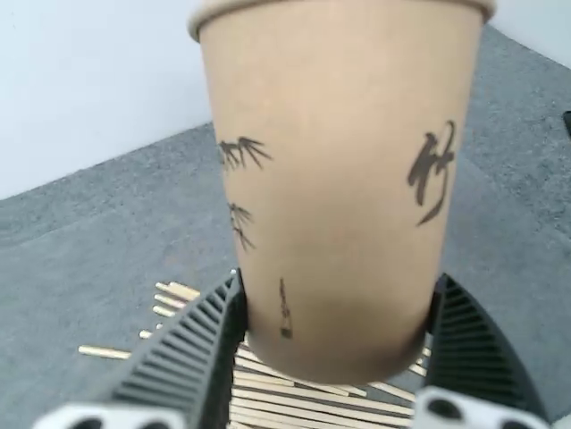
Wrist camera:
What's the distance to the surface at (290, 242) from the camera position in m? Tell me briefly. Depth: 0.085 m.
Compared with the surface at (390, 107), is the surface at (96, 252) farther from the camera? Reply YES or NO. YES
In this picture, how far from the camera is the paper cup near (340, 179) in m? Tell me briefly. Roughly 0.076 m.
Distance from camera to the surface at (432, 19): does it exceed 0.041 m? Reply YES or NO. YES
